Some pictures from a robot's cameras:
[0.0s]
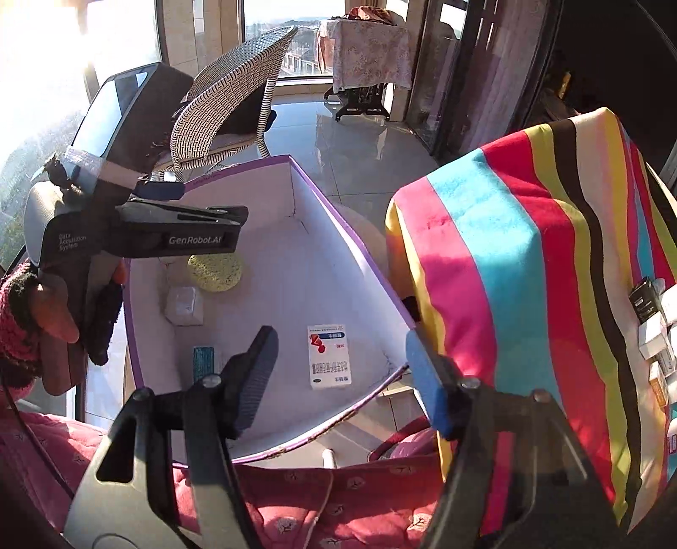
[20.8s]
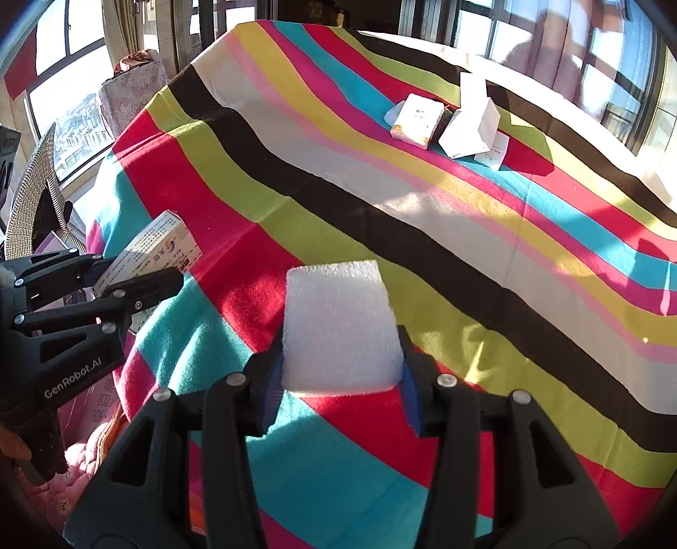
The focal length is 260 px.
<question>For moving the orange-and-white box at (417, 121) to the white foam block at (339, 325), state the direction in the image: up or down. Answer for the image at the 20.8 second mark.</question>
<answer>down</answer>
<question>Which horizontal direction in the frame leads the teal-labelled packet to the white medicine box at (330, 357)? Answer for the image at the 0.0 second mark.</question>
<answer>right</answer>
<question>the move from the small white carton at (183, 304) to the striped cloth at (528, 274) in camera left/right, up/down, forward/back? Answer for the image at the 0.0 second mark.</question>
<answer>336 mm to the right, 43 mm up, 137 mm back</answer>
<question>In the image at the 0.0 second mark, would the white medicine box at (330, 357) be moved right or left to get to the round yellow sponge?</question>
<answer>left</answer>
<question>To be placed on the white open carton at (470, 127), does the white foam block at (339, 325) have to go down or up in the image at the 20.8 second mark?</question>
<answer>up</answer>
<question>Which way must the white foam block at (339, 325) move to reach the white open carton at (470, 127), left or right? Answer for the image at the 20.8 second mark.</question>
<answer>right</answer>
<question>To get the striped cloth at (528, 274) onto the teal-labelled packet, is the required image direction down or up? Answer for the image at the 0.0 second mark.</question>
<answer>down</answer>
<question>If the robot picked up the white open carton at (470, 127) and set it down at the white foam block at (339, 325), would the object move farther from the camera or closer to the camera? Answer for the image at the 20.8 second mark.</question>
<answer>closer</answer>
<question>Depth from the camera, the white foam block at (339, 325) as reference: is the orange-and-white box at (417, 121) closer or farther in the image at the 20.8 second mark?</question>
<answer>farther</answer>
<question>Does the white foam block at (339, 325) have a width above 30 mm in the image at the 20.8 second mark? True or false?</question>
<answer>true</answer>
